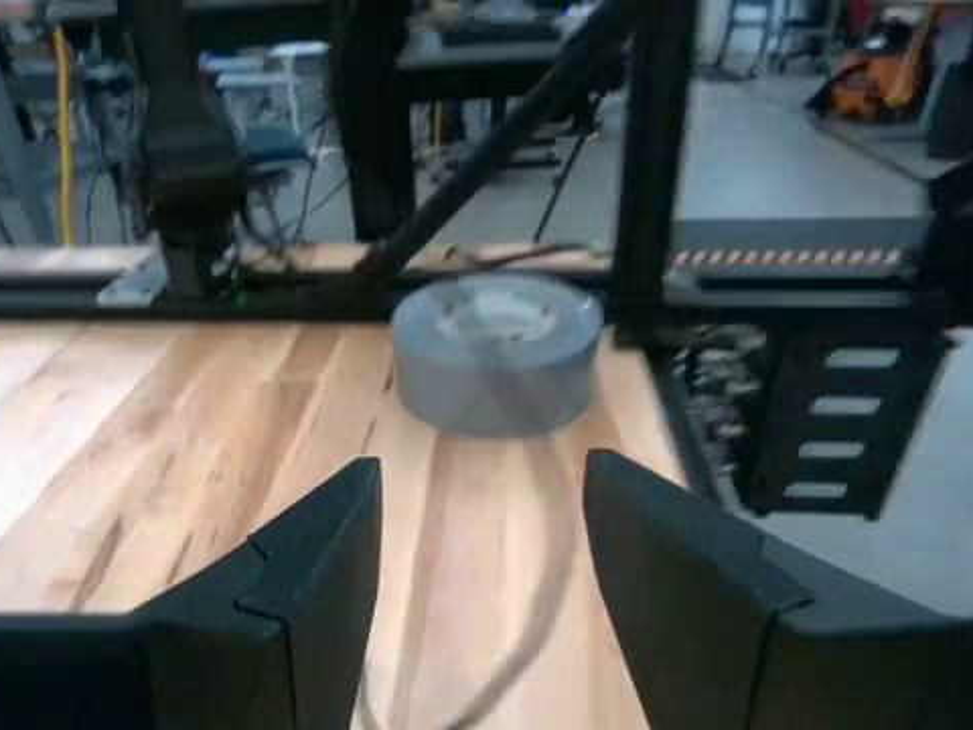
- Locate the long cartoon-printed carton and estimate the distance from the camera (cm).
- This photo doesn't show any long cartoon-printed carton.
- What is the remaining forward travel for the fingers to reach the grey tape roll? Give it in cm. Tell me briefly.
- That'd be 28.8 cm.
